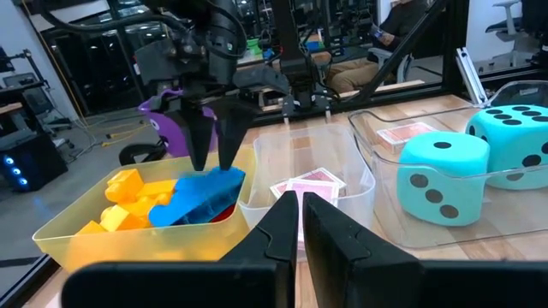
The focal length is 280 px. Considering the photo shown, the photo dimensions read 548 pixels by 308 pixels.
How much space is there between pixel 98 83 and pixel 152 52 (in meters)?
5.293

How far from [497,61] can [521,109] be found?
417.3 cm

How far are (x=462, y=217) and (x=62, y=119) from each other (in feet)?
17.992

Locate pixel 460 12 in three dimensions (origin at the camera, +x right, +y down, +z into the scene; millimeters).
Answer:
(418, -327, 621)

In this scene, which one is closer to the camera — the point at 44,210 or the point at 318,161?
the point at 318,161

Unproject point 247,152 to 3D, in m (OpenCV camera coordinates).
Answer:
(-0.044, -0.006, 0.444)

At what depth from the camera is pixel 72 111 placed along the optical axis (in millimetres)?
4493

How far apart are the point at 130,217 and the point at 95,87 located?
206.61 inches

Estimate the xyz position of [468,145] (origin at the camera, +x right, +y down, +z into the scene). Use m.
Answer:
(0.208, -0.013, 0.296)

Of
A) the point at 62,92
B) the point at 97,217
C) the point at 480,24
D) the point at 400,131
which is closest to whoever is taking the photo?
the point at 97,217

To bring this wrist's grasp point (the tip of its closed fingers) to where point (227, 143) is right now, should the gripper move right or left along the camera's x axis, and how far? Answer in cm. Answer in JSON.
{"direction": "left", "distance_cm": 6.3}

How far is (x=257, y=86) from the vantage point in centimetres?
26.8

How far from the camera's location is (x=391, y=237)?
11.79 inches

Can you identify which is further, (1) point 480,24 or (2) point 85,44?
(2) point 85,44

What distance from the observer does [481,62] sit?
3.495 metres

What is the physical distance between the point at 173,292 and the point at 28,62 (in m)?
5.129

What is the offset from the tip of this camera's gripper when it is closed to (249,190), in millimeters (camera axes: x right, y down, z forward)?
(-42, 23, 234)

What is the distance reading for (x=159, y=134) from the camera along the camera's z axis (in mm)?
609

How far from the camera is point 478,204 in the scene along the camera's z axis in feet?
0.849

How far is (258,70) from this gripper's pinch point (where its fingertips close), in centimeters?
17.9

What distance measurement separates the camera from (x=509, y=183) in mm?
246

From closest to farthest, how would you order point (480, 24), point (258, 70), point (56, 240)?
point (258, 70)
point (56, 240)
point (480, 24)

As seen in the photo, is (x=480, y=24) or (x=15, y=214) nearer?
(x=15, y=214)

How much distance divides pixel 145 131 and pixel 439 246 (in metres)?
4.303

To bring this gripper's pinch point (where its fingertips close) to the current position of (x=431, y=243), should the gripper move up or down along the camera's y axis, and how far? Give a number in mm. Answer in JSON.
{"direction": "down", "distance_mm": 70}

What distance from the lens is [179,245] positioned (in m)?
0.306

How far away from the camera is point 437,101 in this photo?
0.669 metres
